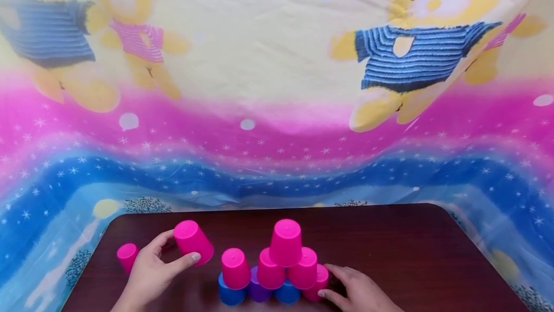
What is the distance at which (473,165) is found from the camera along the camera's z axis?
71.1cm

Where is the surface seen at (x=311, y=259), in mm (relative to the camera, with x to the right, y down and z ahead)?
(60, 205, 447)

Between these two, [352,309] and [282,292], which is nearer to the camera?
[352,309]

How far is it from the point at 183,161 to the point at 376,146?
448 millimetres

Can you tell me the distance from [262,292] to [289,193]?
0.869 ft

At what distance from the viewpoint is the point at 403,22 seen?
16.51 inches

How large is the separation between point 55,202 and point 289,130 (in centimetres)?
54.3

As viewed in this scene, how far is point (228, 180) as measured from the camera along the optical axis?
1.990 feet

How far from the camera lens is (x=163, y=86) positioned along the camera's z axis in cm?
43.7

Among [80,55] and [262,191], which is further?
[262,191]

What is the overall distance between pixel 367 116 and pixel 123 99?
46.2 cm

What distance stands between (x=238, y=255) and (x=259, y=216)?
1.143 feet

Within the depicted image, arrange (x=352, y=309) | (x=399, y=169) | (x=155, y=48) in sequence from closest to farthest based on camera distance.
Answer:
(x=155, y=48) < (x=352, y=309) < (x=399, y=169)

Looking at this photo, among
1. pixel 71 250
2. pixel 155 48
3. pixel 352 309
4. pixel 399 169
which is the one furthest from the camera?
pixel 399 169

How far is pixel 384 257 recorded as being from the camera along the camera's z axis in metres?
0.664

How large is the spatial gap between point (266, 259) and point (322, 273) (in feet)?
0.456

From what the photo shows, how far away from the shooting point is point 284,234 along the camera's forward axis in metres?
0.398

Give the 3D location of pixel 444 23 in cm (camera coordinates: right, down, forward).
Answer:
(24.5, -21.7, 41.0)

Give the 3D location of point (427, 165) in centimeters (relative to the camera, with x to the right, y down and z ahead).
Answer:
(38.5, 3.0, 69.5)

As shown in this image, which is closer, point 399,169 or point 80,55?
point 80,55

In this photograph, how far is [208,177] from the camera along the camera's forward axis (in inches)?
24.55

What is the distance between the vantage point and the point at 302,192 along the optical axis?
671 millimetres

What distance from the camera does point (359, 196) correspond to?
770 mm
